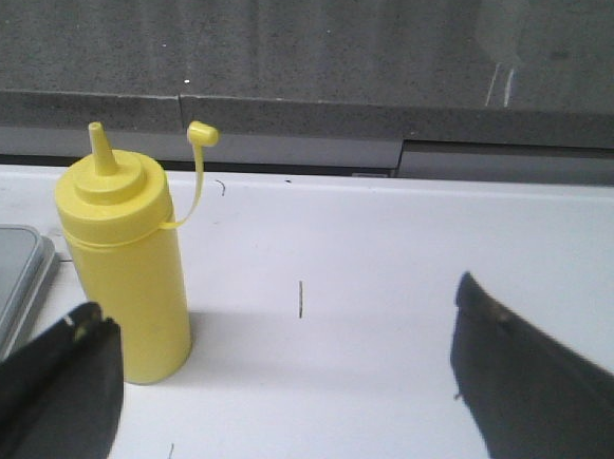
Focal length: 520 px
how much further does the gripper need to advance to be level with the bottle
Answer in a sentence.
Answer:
The bottle is 15.5 cm ahead.
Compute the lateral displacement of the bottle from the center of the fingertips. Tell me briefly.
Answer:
8.7 cm left, more or less.
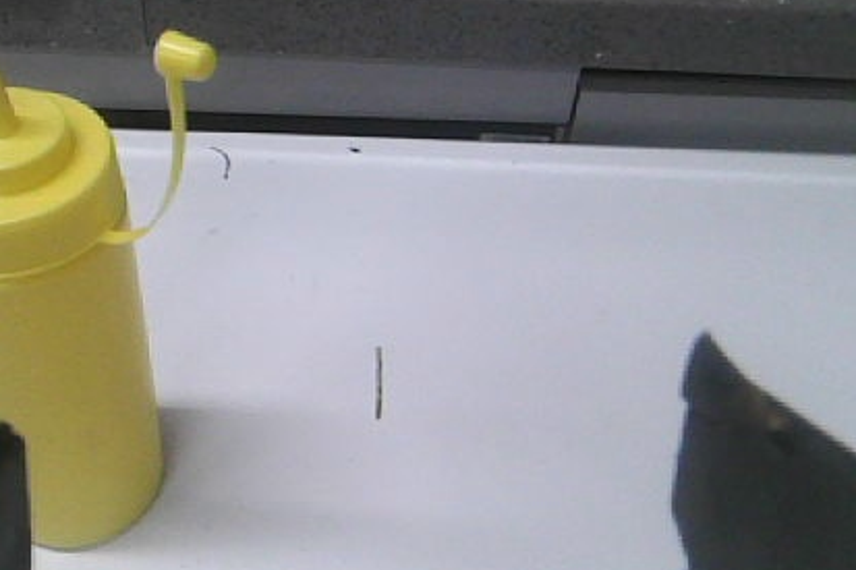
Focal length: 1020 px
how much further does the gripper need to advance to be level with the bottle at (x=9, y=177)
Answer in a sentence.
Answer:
The bottle is 15.4 cm ahead.
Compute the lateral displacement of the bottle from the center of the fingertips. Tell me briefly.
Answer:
8.7 cm left, more or less.
